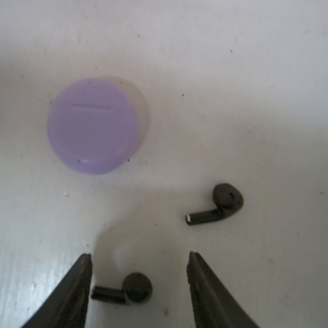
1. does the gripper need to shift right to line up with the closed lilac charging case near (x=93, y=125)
no
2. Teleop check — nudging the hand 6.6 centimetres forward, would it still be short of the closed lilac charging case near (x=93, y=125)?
no
